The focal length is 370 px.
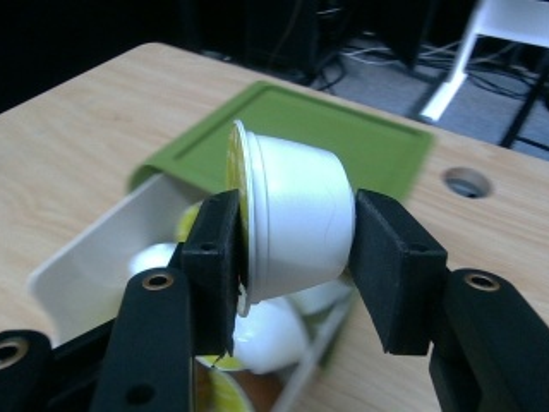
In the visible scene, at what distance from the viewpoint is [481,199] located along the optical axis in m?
0.383

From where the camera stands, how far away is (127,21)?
1.061 metres

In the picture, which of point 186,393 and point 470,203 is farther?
point 470,203

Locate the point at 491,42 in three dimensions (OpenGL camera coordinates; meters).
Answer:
(1.073, 0.812, -1.875)

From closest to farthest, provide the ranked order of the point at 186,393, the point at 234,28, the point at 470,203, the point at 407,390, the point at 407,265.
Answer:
the point at 186,393 < the point at 407,265 < the point at 407,390 < the point at 470,203 < the point at 234,28

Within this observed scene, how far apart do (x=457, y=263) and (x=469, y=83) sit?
1705mm

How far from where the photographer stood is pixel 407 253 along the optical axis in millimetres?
72

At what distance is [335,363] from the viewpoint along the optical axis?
265 mm

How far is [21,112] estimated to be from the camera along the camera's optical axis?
0.486 m

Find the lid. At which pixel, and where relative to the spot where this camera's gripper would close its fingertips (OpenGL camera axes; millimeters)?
[343, 143], offset (40, 47, -128)

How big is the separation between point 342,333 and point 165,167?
0.578 feet

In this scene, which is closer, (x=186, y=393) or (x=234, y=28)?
(x=186, y=393)

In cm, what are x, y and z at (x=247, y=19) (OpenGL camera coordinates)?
(-11.4, 79.3, -157.8)

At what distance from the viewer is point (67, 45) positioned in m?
0.882

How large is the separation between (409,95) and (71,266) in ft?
5.617

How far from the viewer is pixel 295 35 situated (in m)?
1.523

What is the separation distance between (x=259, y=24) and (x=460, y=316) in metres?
1.699

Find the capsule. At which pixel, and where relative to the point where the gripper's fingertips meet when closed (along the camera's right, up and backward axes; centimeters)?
(292, 220), offset (0.0, 0.3, 2.3)

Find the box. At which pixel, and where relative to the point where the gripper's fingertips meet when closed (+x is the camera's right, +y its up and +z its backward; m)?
(95, 258), offset (-0.109, -0.024, -0.101)

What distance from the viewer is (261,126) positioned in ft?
0.825
